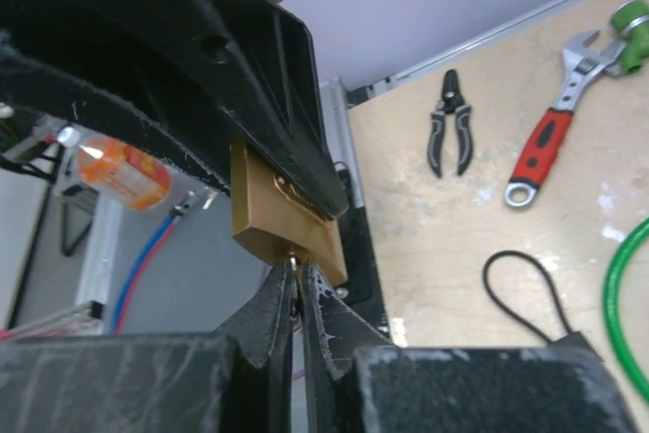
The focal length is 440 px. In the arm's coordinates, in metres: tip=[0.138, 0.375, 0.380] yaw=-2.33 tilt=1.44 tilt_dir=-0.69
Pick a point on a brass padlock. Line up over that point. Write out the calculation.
Brass padlock: at (280, 230)
Spot straight below the gripper: (488, 418)
Error right in the image: about 0.002 m
Error up in the image: about 0.010 m
Image right, in the arm's axes = (cos(yaw), sin(yaw)) = (cos(-2.33), sin(-2.33)) = (-0.688, -0.725)
Image up, in the arm's axes = (-sin(yaw), cos(yaw)) = (0.725, -0.688)
Move = error right * image right + error up * image up = 0.002 * (-0.688, -0.725) + 0.010 * (0.725, -0.688) = (0.006, -0.008) m
Goal = tip + move = (0.138, 0.375) + (0.006, -0.008) = (0.144, 0.367) m
Distance to move = sqrt(0.006^2 + (-0.008)^2) = 0.010 m
Already lined up (within 0.02 m)? 0.010 < 0.02, so yes
